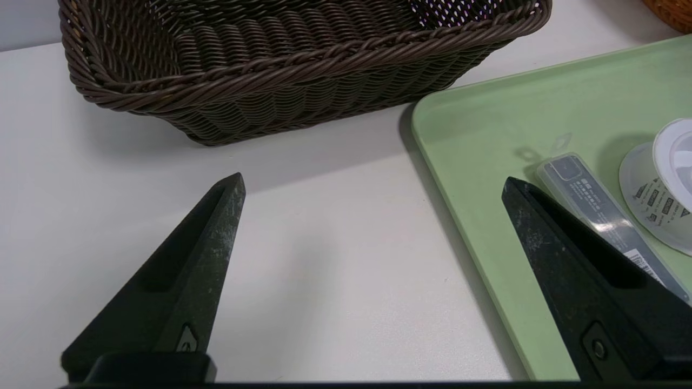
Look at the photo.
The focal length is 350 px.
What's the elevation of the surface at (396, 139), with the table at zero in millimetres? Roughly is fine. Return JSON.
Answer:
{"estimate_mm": 0}
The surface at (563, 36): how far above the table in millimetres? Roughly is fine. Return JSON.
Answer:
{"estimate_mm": 0}
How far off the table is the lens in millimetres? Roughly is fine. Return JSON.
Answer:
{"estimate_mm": 240}
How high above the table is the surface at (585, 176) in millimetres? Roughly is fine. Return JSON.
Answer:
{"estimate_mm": 16}
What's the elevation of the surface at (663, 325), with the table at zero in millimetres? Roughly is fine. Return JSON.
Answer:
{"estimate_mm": 174}
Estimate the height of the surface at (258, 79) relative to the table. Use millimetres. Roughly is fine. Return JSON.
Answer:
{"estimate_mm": 99}
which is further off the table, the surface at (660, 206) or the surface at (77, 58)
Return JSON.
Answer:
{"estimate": "surface at (77, 58)"}
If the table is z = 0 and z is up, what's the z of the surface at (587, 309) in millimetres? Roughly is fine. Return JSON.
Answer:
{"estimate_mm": 161}
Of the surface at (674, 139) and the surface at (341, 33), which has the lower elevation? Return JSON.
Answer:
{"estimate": "surface at (341, 33)"}
